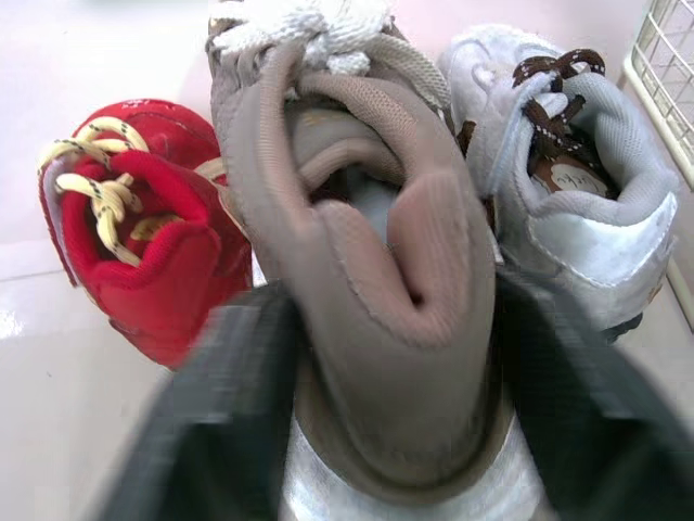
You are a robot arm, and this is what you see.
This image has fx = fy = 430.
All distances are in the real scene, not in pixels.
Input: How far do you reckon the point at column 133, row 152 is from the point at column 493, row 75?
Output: 13.9 cm
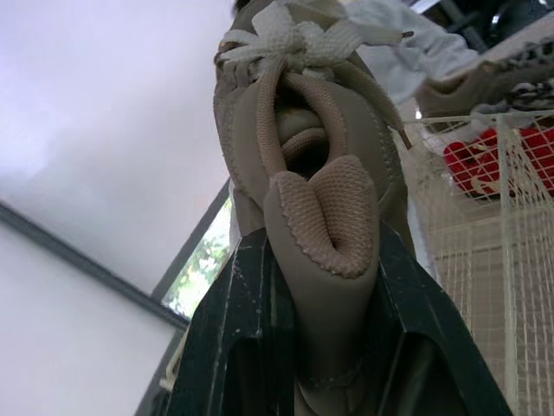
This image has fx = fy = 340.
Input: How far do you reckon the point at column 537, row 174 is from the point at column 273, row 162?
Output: 37.2 cm
